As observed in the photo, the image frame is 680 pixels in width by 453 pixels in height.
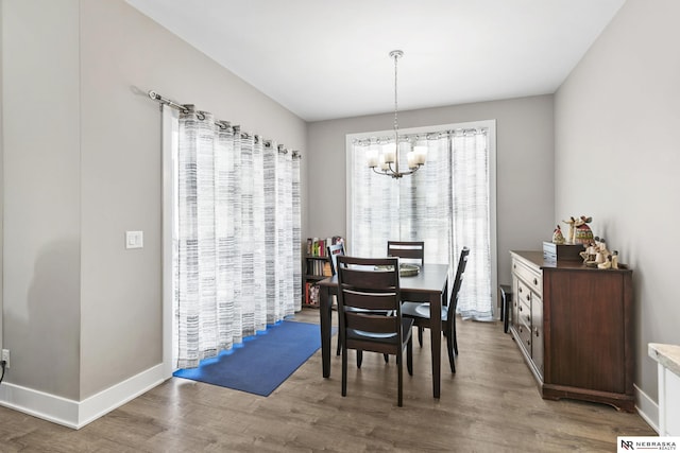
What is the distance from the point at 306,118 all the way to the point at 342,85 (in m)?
1.28

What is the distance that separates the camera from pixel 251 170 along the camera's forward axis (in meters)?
3.48

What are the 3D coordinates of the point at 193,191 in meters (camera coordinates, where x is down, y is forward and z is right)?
(-0.29, 2.73, -1.22)

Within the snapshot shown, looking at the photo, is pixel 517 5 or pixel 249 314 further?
pixel 249 314

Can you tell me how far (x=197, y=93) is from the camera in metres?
2.89

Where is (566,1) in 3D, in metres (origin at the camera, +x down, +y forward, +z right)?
(-1.58, 2.29, 1.59)

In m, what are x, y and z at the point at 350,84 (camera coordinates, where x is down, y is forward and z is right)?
(-1.59, 3.64, 0.11)

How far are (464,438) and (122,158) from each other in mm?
2807

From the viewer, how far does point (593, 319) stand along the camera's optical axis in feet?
7.20

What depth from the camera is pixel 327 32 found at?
263 centimetres

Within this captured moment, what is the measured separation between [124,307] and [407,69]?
10.6 feet

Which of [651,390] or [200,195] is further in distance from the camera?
[200,195]

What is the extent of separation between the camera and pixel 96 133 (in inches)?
81.8

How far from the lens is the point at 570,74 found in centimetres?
339

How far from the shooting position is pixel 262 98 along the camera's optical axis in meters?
3.89

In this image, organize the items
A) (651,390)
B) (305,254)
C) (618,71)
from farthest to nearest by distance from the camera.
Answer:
(305,254), (618,71), (651,390)

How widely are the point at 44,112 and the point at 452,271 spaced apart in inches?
165

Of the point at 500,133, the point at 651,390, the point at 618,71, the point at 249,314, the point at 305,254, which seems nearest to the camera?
the point at 651,390

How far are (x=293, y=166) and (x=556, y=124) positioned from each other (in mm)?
3274

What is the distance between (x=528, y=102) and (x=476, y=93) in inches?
27.3

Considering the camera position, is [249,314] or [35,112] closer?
[35,112]

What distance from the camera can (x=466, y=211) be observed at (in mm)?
4172

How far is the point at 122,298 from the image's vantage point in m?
2.27
